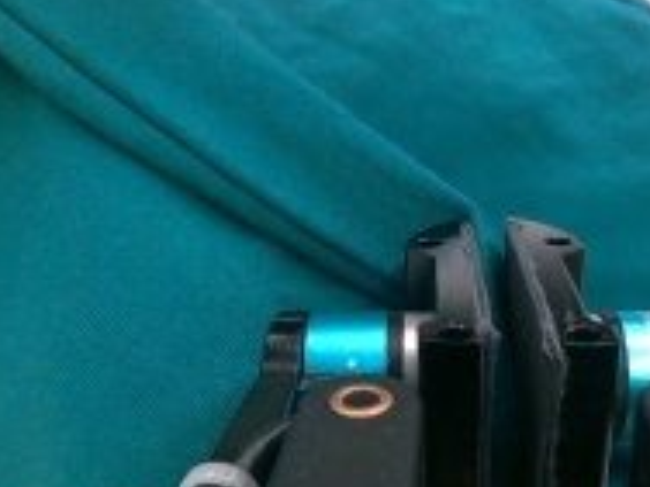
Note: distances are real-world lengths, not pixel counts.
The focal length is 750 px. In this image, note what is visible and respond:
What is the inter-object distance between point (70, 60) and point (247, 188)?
47mm

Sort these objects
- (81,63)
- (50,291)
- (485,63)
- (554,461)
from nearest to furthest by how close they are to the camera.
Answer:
(554,461)
(50,291)
(81,63)
(485,63)

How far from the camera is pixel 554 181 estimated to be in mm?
200

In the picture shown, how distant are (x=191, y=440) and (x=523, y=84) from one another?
0.150 meters

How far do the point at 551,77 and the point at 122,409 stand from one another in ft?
0.530

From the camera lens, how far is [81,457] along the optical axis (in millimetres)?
120

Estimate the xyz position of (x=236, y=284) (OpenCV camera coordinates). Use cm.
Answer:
(-1.6, 0.8, 14.2)

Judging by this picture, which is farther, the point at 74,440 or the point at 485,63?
the point at 485,63

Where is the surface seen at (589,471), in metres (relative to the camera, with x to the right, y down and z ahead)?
(0.031, 0.027, 0.084)

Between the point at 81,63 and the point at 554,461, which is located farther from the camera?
the point at 81,63

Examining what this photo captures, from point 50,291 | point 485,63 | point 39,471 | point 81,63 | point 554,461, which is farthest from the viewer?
point 485,63

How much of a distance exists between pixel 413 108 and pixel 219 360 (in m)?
0.103

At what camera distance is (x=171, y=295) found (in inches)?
5.47

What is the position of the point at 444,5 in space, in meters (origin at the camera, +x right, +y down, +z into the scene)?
(0.038, -0.075, 0.238)

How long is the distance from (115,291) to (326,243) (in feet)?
0.128

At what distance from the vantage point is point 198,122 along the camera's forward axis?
0.514ft

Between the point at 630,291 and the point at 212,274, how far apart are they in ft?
0.336

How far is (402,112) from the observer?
0.668 feet

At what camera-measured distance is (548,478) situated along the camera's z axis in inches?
3.37

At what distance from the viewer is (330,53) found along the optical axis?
8.66 inches

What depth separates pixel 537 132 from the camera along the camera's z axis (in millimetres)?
209

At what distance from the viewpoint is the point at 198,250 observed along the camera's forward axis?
0.147 m

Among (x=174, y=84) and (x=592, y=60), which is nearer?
(x=174, y=84)
